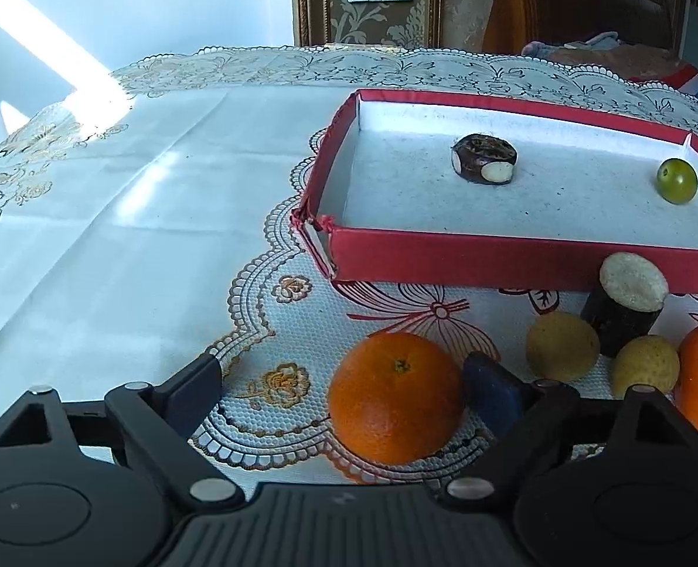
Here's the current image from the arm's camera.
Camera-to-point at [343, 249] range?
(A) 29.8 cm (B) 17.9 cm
B

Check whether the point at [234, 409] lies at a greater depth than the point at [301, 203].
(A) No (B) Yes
A

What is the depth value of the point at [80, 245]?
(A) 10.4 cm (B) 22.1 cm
B

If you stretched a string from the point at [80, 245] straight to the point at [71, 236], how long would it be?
1.6 cm

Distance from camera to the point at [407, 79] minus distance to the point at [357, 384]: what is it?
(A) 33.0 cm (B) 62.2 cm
A

